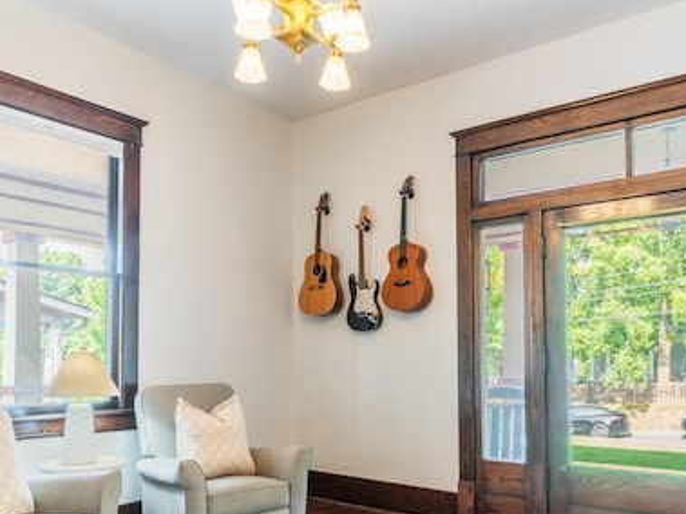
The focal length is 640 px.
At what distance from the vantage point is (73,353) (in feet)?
10.9

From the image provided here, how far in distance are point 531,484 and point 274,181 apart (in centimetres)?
300

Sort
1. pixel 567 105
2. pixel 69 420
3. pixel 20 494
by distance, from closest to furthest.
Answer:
pixel 20 494
pixel 69 420
pixel 567 105

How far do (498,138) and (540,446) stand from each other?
1.99 meters

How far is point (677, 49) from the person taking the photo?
12.0 feet

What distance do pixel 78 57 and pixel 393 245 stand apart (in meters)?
2.37

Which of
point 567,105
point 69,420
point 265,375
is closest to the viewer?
point 69,420

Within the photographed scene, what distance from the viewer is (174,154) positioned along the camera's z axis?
4.50 m

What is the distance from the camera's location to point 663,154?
3.67 metres

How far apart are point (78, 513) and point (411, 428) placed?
7.80 feet

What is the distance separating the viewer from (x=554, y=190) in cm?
403

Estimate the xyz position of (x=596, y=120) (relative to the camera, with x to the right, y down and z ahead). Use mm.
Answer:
(1527, -817, 3885)

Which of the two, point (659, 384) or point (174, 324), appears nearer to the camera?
point (659, 384)

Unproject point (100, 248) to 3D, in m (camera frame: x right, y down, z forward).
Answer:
(-1.51, -0.04, 4.09)

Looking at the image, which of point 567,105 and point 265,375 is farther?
point 265,375

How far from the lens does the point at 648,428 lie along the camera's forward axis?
3.56 m

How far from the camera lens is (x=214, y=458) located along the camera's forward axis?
11.5ft

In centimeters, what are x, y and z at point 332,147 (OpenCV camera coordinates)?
(-8, -87, 523)

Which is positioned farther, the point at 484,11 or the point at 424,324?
the point at 424,324

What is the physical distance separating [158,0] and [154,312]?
73.7 inches

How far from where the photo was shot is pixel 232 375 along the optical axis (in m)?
4.71

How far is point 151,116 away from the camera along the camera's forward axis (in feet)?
14.4

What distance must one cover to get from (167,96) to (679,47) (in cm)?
320
